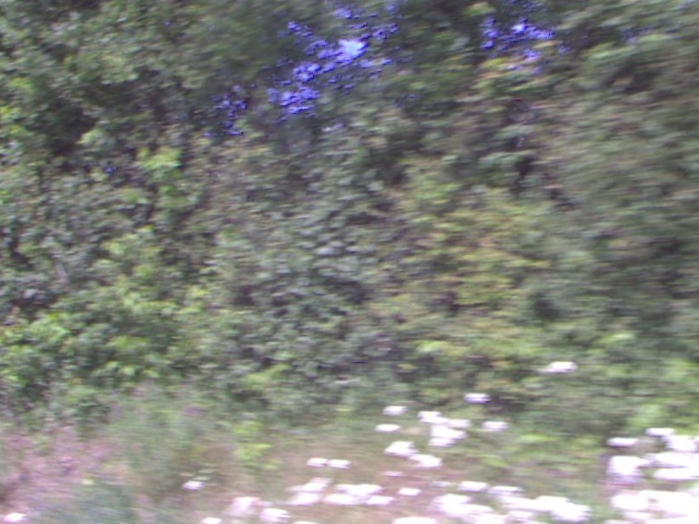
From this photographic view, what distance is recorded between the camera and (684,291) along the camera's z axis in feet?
17.9

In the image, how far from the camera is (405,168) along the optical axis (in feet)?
24.3

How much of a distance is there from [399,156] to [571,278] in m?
1.91

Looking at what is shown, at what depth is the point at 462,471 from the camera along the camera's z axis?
5865 mm

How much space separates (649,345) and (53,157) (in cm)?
725

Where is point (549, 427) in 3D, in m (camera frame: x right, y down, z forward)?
(1.35, 1.07, 5.99)

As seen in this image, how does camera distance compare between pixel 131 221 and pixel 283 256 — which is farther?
pixel 131 221

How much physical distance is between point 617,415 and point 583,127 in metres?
1.85

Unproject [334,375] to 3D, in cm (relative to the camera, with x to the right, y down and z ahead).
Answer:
(-12, 88, 729)

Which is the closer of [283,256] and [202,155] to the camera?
[283,256]

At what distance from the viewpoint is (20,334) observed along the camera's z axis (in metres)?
9.52

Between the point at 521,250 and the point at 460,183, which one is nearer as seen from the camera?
the point at 521,250

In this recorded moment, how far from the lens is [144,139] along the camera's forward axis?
977 cm

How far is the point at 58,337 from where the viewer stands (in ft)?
30.5

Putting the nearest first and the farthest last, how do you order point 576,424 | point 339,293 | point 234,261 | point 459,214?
1. point 576,424
2. point 459,214
3. point 339,293
4. point 234,261

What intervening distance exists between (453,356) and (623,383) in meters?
1.22

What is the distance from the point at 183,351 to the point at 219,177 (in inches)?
75.0

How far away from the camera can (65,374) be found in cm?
938

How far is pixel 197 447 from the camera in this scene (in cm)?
711

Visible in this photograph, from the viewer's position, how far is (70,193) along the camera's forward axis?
9.60m

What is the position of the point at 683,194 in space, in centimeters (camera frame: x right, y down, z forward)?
(198, -38, 535)

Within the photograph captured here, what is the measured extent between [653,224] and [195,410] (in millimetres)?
3500

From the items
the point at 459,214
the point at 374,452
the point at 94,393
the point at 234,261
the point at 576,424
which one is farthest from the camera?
the point at 94,393
